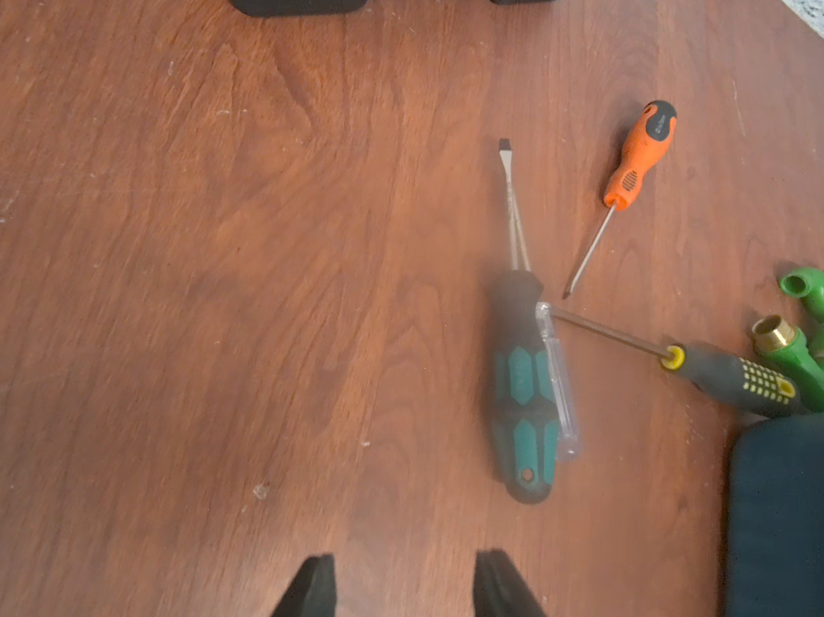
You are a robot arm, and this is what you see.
Question: What forward advance puts the fingertips level with the small orange-handled screwdriver at [649, 138] (mm)?
Answer: 242

Question: Which way should I jog the tool to line it up with the small orange-handled screwdriver at [649, 138], left or right?
Answer: right

Question: From the hand camera, give the small orange-handled screwdriver at [649, 138]'s vertical offset from the gripper centerline. Answer in mm.
Answer: up: 48

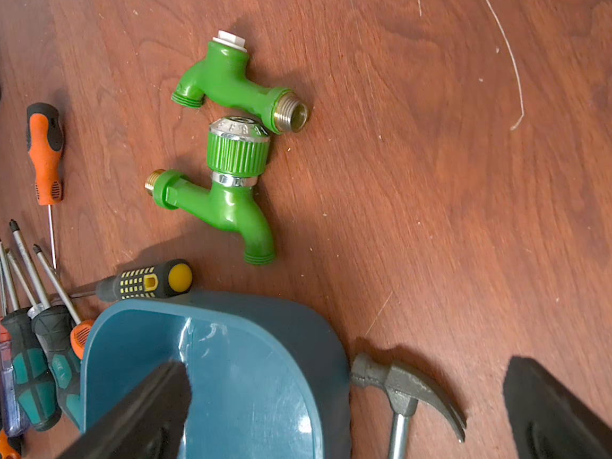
Question: What forward advance puts the fingertips level with the orange screwdriver at [45, 141] (mm)?
Answer: 226

Question: Which way should I jog the tool to line it up with the orange screwdriver at [45, 141], left or right?
Answer: left

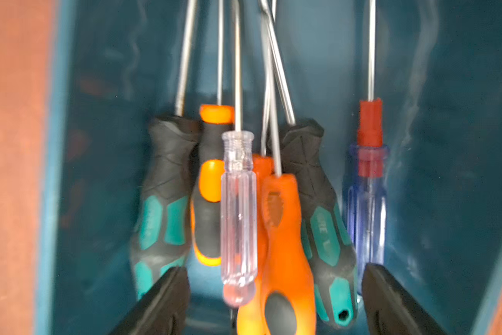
Question: What forward advance puts the fingertips level with the screwdriver at [160, 238] (mm)?
Answer: 28

Question: Which way should I jog the tool to line it up with the screwdriver at [160, 238], left or right?
Answer: left

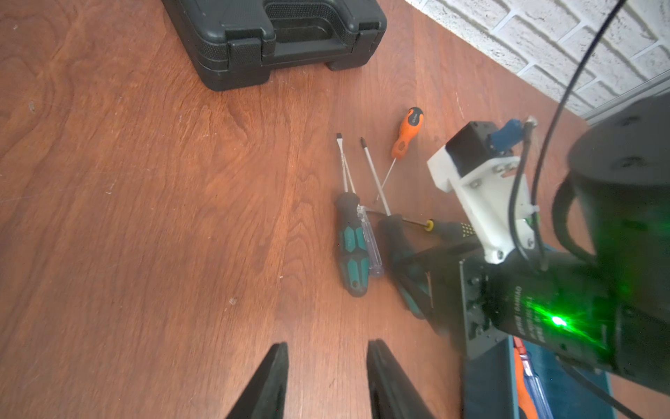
Question: What forward advance puts the fingertips level with the black-and-teal screwdriver at [354, 258] (mm)?
Answer: 124

Question: Which way should I jog the tool to line it up with the black-and-teal screwdriver at [354, 258], left or right?
Answer: right

